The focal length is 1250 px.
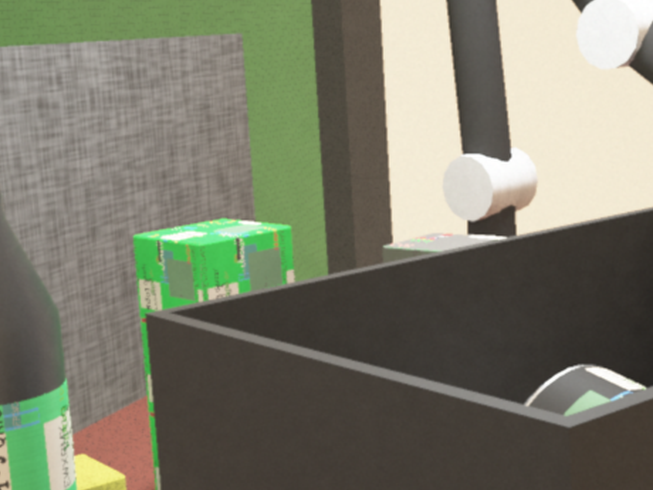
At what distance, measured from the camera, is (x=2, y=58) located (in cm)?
106.8

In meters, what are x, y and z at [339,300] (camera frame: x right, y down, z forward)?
(0.005, 0.022, 0.503)

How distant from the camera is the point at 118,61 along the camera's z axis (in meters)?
1.230

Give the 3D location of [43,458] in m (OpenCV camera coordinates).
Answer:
(-0.140, 0.106, 0.614)

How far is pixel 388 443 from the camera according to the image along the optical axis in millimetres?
354

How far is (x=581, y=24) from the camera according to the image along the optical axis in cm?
91.7

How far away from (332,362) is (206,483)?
95 millimetres

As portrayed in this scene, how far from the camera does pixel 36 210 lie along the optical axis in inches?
43.82

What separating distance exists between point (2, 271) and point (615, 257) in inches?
11.72

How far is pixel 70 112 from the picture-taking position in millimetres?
1158

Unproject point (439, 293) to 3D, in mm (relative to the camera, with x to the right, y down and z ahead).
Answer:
(48, 21, 537)

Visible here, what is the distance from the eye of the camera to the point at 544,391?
18.98 inches

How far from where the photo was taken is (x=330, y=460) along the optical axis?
0.377m

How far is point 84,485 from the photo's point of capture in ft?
2.657
